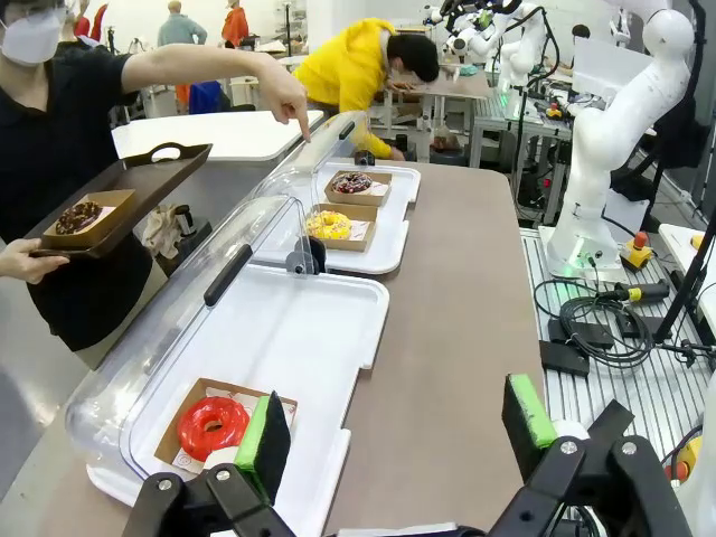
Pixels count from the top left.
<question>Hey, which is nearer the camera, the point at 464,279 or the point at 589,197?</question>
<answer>point at 464,279</answer>
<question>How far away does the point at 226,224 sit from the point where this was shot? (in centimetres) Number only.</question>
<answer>55.0</answer>
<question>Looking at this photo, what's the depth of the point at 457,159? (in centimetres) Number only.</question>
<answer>270.0</answer>
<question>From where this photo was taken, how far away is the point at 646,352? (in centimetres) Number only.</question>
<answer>67.9</answer>
